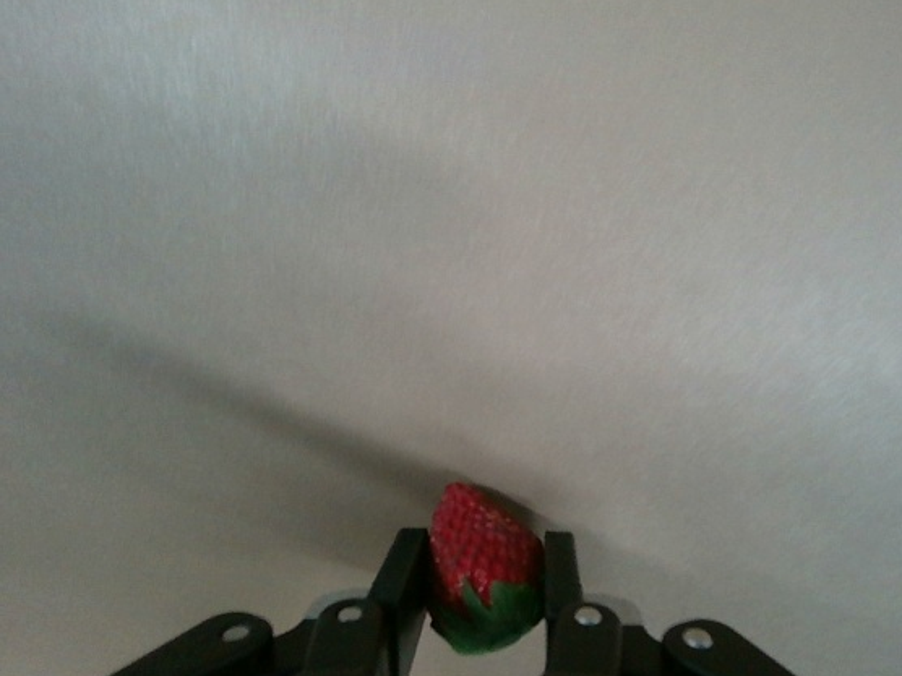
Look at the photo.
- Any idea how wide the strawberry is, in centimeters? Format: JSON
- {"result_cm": 2.5}
